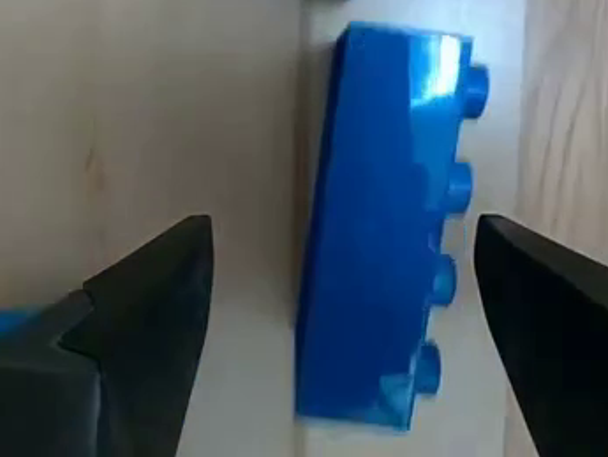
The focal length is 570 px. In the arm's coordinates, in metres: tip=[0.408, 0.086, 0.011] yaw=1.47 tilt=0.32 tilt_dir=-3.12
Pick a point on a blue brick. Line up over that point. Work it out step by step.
Blue brick: pixel (386, 230)
Going straight down, the gripper lands at: (344, 241)
Error right in the picture ≈ 0.007 m
Error up in the picture ≈ 0.005 m
Picture right, in the arm's axes = (cos(yaw), sin(yaw)) = (cos(1.47), sin(1.47)) = (0.101, 0.995)
Picture up, in the arm's axes = (-sin(yaw), cos(yaw)) = (-0.995, 0.101)
Move = error right · picture right + error up · picture up = 0.007 · (0.101, 0.995) + 0.005 · (-0.995, 0.101) = (-0.004, 0.007) m
Goal = tip + move = (0.408, 0.086) + (-0.004, 0.007) = (0.404, 0.093) m
Length of the move = √((-0.004)² + 0.007²) = 0.008 m
Lined up already (within 0.02 m)? 0.008 < 0.02, so yes
